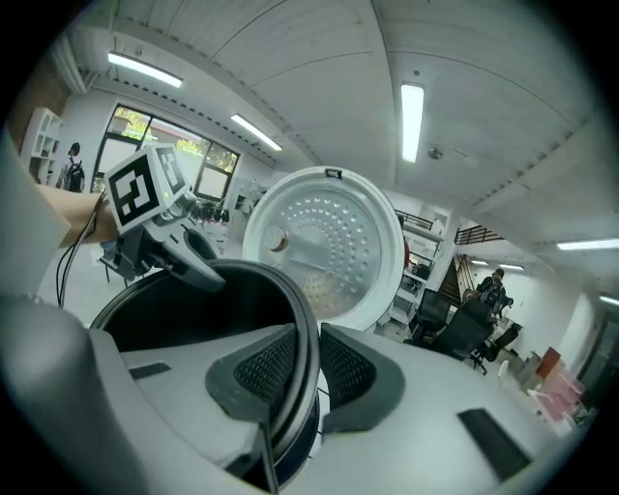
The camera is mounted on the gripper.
Between the spot at (283, 148) and the spot at (259, 241), which is further from where the shot was taken?
A: the spot at (283, 148)
B: the spot at (259, 241)
A

Where along the depth axis is the spot at (232, 183), counting from the camera?
A: 343.8 cm
B: 222.9 cm
A

How long would a straight line from the spot at (315, 345) to the spot at (263, 163) be?
A: 112.7 cm
B: 231.7 cm
C: 476.4 cm
C

What's the z-distance of the spot at (315, 345) from the camera?
A: 17.5 cm
B: 9.9 cm
C: 54.4 cm
D: 30.9 cm
B

What's the camera's distance to the spot at (349, 244)?
A: 10.0 cm
B: 14.0 cm
C: 19.7 cm
C

What's the z-distance of the spot at (318, 213) from the camera?
A: 21.7 cm
B: 11.9 cm
C: 6.5 cm
A

distance camera the spot at (263, 163)
A: 381.0 cm
B: 204.1 cm
A

